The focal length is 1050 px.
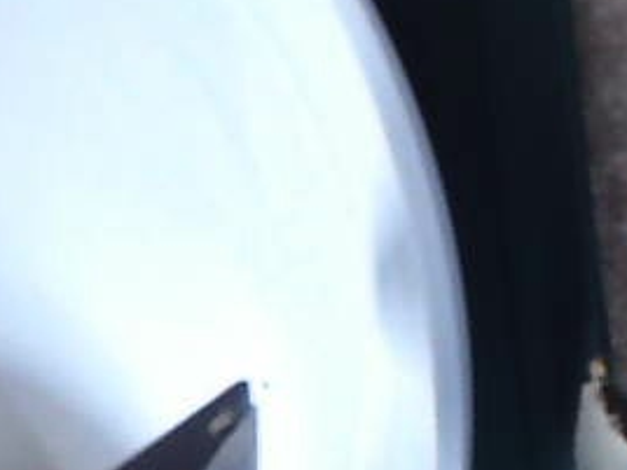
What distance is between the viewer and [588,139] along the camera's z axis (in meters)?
0.14

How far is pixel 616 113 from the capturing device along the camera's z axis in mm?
133

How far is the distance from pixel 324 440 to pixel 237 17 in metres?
0.06

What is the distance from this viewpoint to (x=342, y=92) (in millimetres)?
142

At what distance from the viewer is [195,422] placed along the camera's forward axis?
0.12 meters

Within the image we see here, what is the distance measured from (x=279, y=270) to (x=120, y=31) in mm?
46

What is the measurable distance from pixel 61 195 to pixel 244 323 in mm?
43

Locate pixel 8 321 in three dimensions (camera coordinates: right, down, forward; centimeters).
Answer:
(-5.6, 1.6, 20.2)

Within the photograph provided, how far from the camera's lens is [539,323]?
13.8 centimetres

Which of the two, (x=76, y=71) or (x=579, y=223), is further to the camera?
(x=76, y=71)

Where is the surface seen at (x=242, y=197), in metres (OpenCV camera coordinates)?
(-0.011, -0.006, 0.161)

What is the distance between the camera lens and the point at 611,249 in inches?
5.38

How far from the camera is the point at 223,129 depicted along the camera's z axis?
161 mm

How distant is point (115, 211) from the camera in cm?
17.8

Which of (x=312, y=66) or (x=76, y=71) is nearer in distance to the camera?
(x=312, y=66)

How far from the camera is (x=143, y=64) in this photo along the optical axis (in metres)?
0.17

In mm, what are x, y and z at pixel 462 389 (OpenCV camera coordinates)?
(17, 18, 121)

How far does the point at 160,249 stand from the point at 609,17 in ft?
0.27

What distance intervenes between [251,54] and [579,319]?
60mm
